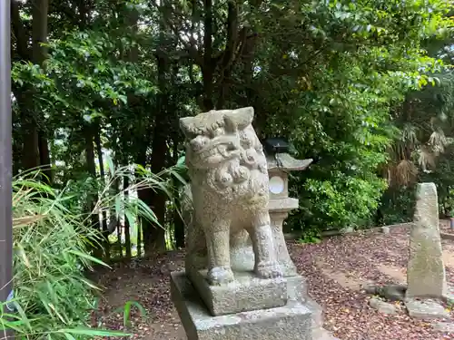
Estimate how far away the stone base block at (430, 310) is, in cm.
326.4
